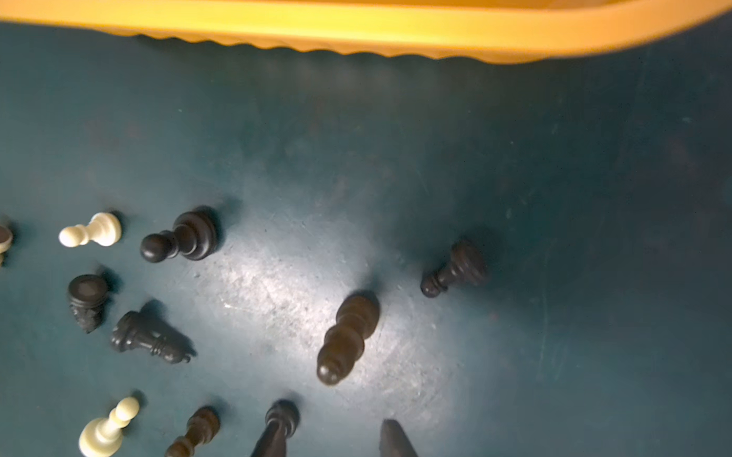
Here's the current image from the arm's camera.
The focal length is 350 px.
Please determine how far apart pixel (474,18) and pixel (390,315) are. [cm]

I'd say 10.8 centimetres.

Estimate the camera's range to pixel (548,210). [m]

About 0.135 metres.

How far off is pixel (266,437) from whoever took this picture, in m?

It's roughly 0.082 metres from the lens.

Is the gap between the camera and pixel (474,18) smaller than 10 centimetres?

yes

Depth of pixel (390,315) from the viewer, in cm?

15.1 centimetres from the camera.

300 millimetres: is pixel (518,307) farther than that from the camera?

no

